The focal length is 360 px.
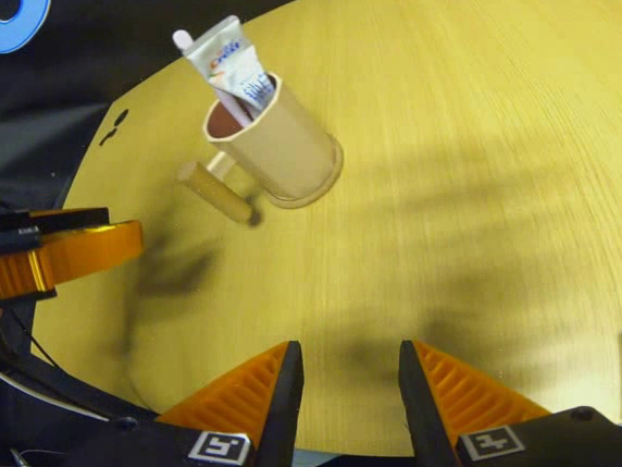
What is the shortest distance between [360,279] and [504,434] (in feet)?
0.633

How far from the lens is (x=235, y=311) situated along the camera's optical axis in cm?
30.5

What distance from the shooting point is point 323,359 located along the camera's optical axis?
24.6 cm

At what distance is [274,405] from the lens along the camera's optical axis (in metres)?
0.102

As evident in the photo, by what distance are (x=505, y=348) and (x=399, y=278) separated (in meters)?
0.094

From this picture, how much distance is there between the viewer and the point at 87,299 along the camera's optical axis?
0.458 meters

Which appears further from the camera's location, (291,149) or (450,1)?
(450,1)

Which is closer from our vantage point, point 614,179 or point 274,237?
point 614,179

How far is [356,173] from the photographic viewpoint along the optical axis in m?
0.300

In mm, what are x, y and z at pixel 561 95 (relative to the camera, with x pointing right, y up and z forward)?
(216, 129, 220)

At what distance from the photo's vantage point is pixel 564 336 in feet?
0.544

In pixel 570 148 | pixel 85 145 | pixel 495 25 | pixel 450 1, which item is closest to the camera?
pixel 570 148

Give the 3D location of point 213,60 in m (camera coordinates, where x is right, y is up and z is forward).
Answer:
(-0.068, 0.130, 0.202)

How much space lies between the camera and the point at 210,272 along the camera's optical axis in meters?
0.340

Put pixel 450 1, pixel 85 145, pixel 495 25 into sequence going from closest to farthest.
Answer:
pixel 495 25, pixel 450 1, pixel 85 145

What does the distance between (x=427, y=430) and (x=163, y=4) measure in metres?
0.777

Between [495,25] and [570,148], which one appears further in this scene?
[495,25]

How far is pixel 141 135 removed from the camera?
0.578 meters

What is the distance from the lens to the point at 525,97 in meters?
0.239

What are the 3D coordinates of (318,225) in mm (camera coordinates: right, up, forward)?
(6, 7, 298)

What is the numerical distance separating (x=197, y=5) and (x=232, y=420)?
0.739 metres

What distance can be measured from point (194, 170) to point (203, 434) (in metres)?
0.215

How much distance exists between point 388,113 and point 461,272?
18.7cm
